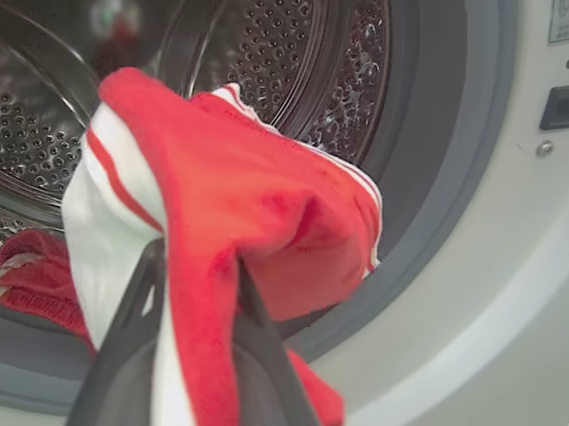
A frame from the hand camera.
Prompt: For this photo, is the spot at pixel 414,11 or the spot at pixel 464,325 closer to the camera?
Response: spot at pixel 414,11

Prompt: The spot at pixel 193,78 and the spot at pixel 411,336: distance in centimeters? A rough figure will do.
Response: 35

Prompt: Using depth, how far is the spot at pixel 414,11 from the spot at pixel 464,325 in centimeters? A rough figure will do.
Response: 17

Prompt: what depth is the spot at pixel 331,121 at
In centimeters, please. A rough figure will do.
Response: 54

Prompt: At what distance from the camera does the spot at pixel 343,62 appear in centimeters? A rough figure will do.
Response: 53

